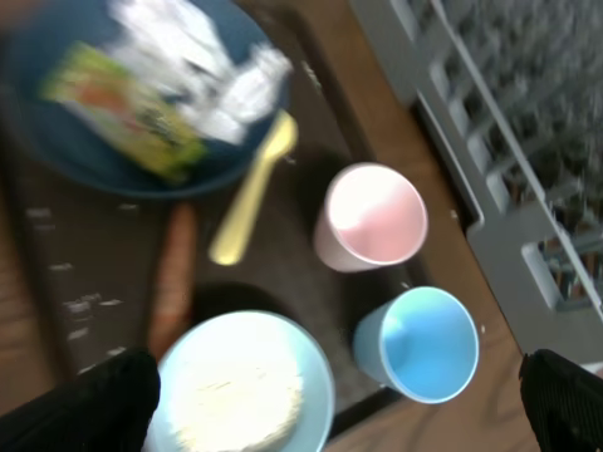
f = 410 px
> Compare the white bowl @ (x=243, y=330) and the large blue bowl @ (x=69, y=20): which one is farther from the gripper's fingertips?
The large blue bowl
> In the image, going from the cup @ (x=416, y=339) to the large blue bowl @ (x=69, y=20), is the direction up or down?
Up
> Going by the photo, to move the cup @ (x=416, y=339) to where the white bowl @ (x=243, y=330) is, would you go right or left?
Left
> Along the gripper's pointing axis, does a displacement of 30 centimeters leave the fingertips short of the plane level with the cup @ (x=416, y=339)? Answer yes or no.
No
